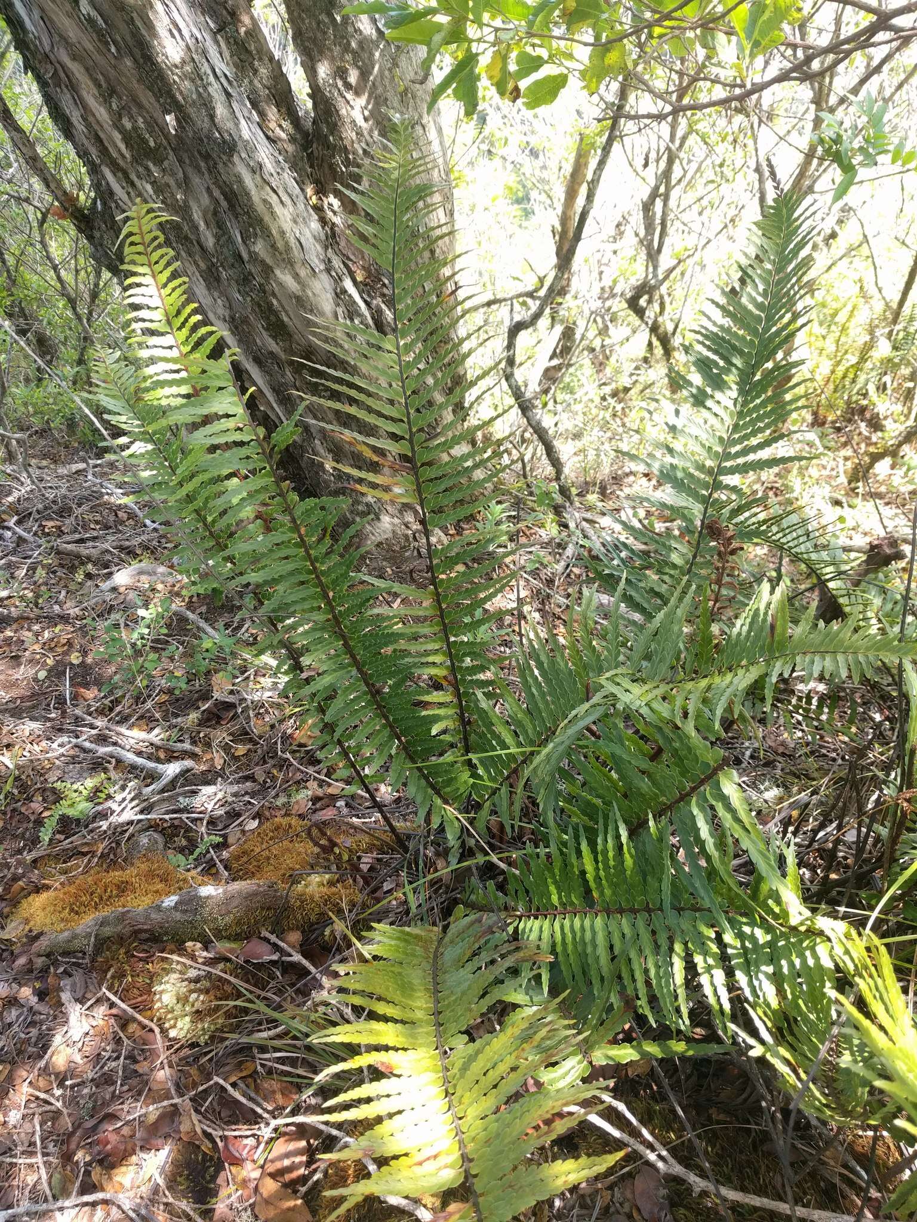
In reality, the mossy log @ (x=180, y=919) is 2.0 in wide.
